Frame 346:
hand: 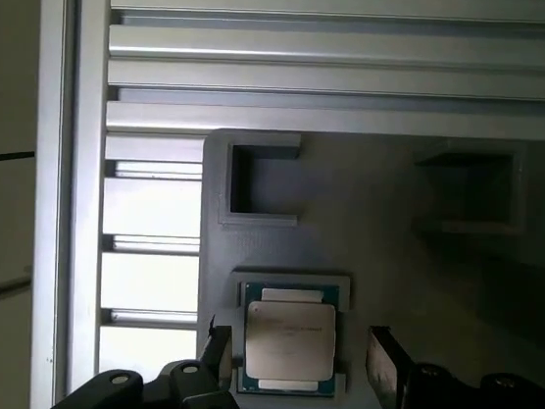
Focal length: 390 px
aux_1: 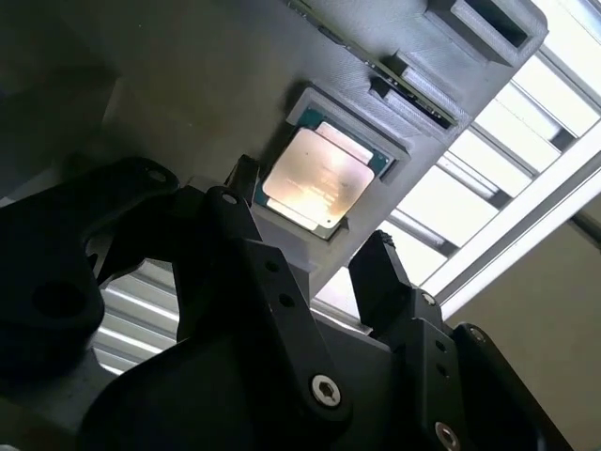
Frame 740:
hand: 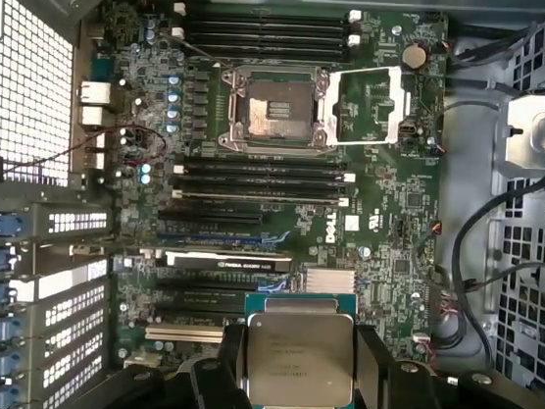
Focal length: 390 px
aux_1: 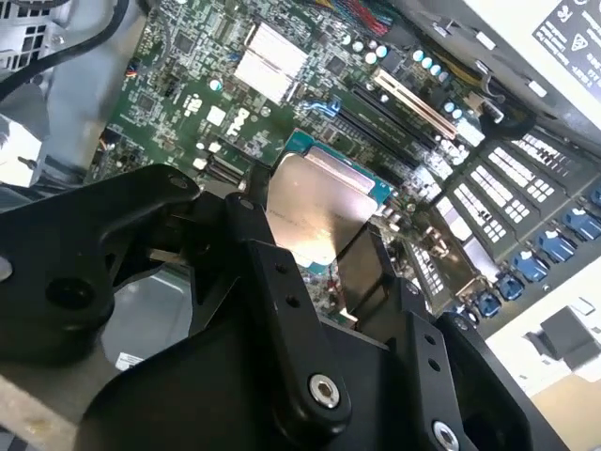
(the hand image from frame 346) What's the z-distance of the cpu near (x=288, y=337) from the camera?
Estimated at 0.181 m.
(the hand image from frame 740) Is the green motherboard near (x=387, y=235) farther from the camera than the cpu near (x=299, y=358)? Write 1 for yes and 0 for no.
1
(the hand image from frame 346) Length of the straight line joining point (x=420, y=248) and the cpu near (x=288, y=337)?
They're about 0.080 m apart.
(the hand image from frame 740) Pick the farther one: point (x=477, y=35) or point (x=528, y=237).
It's point (x=477, y=35).
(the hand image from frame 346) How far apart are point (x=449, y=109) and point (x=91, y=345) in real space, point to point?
Straight line: 0.228 m.
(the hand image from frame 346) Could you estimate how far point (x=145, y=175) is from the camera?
The camera is 0.206 m from point (x=145, y=175).
